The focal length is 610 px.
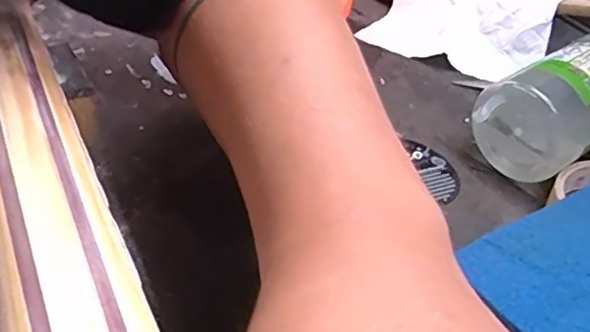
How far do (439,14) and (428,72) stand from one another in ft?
0.250

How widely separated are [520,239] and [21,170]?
20.0 cm

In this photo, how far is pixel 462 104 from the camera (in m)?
0.449

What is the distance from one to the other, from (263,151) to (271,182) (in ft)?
0.051

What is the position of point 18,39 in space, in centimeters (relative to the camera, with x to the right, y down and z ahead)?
(-13.8, -6.3, 30.6)

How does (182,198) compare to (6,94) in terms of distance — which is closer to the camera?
(6,94)

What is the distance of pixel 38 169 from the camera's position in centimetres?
24.1

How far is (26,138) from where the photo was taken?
0.254 metres

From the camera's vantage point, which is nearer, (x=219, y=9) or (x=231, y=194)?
(x=219, y=9)

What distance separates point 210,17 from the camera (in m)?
0.278

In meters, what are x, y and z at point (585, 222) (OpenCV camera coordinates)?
(0.125, 0.024, 0.258)

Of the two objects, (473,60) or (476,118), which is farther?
(473,60)

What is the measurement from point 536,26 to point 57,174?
35.7 cm

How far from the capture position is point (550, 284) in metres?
0.235

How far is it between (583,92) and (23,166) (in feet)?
0.958

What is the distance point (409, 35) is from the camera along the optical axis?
20.99 inches

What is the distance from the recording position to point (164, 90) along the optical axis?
42.5 cm

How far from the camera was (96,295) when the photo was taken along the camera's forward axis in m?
0.203

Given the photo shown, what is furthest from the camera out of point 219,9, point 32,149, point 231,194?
point 231,194

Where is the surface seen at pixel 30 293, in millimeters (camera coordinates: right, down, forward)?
(-85, 41, 203)

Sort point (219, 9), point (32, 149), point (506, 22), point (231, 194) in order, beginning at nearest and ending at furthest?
point (32, 149) < point (219, 9) < point (231, 194) < point (506, 22)

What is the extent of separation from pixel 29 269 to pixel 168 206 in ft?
0.443

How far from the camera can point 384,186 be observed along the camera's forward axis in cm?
19.4
